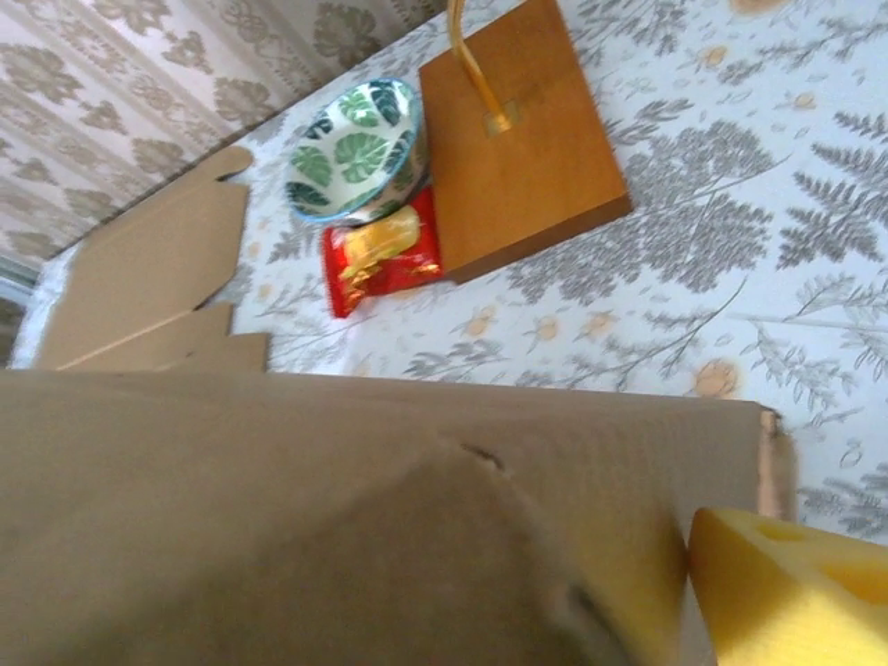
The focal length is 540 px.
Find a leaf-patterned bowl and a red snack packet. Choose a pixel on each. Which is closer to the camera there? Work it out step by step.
Leaf-patterned bowl: at (358, 163), depth ≈ 44.3 cm
Red snack packet: at (362, 264), depth ≈ 38.1 cm
Compare the depths: 38.1 < 44.3
Answer: red snack packet
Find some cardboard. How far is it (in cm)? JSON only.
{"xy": [149, 267], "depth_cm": 59.0}
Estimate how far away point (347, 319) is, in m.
0.400
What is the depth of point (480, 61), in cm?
40.9
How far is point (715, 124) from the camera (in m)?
0.308
